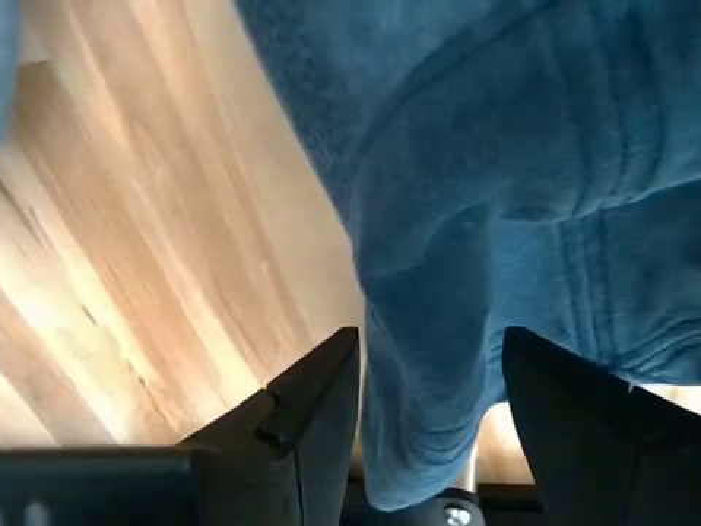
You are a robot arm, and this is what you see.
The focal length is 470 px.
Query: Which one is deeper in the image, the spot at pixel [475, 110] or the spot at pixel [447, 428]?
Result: spot at pixel [447, 428]
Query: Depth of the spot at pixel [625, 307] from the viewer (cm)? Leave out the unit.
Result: 13
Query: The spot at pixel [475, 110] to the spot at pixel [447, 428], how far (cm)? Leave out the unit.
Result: 8
